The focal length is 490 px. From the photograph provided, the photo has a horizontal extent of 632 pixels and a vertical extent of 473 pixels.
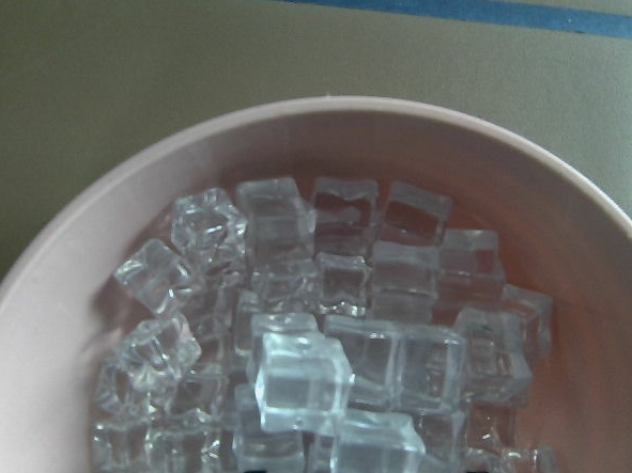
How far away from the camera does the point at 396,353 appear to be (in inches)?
6.55

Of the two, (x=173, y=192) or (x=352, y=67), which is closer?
(x=173, y=192)

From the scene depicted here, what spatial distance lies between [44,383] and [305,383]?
7.9 cm

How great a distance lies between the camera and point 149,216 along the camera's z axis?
6.07 inches

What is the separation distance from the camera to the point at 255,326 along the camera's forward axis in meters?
0.167

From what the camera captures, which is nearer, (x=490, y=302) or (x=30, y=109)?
(x=490, y=302)

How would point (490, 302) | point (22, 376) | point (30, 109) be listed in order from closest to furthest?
1. point (22, 376)
2. point (490, 302)
3. point (30, 109)

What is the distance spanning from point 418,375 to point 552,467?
65mm

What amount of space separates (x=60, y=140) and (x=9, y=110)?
24mm

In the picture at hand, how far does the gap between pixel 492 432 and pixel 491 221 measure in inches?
3.12

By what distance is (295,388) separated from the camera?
5.71 inches

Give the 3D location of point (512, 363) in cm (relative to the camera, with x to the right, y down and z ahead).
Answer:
(6.5, 4.2, 16.3)

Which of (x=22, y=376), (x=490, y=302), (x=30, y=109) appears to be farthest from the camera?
(x=30, y=109)

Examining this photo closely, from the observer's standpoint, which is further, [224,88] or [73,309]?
[224,88]

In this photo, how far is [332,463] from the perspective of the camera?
158mm

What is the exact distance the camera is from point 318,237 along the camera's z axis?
0.172 meters

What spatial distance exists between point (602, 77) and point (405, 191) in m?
0.123

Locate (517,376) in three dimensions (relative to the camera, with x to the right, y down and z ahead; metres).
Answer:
(0.065, 0.046, 0.160)

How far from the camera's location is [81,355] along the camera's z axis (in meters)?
0.167

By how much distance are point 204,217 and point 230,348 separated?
47mm

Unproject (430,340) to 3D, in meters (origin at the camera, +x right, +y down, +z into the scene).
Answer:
(0.039, 0.035, 0.167)

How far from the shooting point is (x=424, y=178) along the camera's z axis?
0.165 m

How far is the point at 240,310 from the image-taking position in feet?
0.560
